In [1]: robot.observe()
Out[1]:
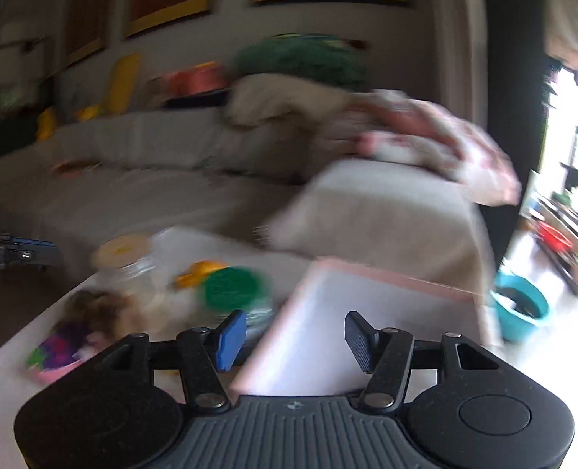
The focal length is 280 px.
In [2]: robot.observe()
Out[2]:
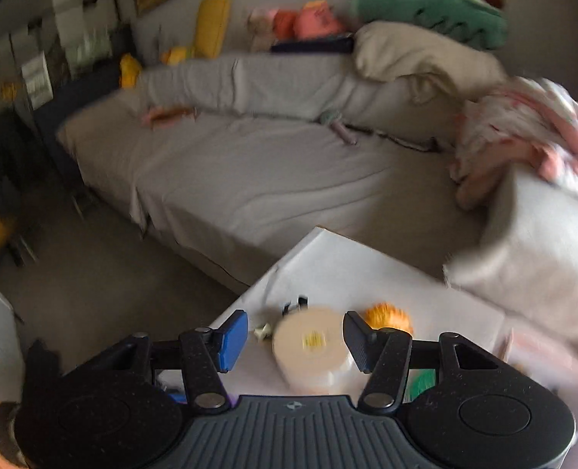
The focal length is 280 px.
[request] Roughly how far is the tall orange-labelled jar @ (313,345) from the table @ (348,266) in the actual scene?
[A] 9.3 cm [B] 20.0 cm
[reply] B
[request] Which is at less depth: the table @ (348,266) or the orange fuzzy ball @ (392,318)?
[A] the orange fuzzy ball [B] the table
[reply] A
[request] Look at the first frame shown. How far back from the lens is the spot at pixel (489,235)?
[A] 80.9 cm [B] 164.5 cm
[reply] A
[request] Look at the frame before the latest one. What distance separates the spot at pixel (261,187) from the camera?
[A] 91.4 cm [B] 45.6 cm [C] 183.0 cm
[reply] A
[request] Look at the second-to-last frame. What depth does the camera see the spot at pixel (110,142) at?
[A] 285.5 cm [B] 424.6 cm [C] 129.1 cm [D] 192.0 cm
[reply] C
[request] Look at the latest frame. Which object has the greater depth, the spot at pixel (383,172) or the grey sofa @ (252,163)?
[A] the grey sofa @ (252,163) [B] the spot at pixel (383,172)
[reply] A
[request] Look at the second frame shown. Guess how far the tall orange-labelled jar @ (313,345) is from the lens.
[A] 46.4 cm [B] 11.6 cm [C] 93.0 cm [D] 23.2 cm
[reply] D
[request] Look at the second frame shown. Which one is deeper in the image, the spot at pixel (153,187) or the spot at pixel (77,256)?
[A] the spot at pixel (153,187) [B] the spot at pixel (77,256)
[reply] B
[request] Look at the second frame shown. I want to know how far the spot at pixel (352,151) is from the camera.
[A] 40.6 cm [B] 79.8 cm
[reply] B
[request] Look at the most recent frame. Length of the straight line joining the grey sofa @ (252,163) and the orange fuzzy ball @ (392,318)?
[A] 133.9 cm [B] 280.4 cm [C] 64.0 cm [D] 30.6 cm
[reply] C
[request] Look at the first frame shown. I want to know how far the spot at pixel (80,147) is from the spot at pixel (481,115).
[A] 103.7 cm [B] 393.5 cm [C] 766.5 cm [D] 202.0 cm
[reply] D
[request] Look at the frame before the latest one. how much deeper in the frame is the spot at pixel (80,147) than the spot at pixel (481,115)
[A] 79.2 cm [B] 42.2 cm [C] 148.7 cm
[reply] A
